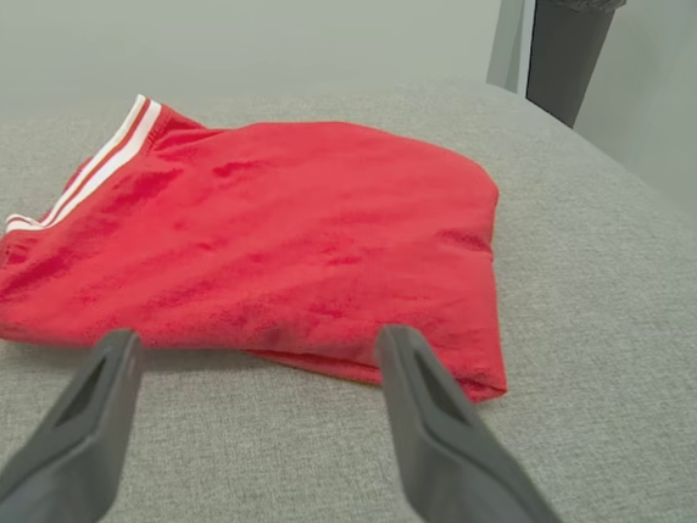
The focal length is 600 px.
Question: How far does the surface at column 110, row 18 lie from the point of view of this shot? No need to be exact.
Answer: Maybe 27 inches.

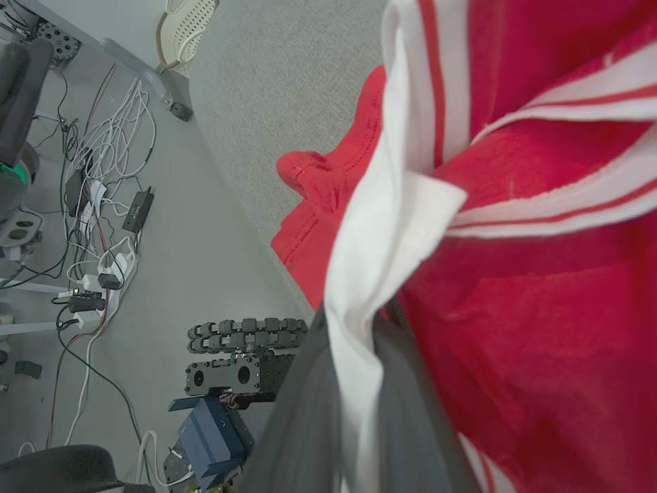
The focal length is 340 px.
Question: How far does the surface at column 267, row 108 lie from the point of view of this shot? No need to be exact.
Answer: Maybe 11 inches.

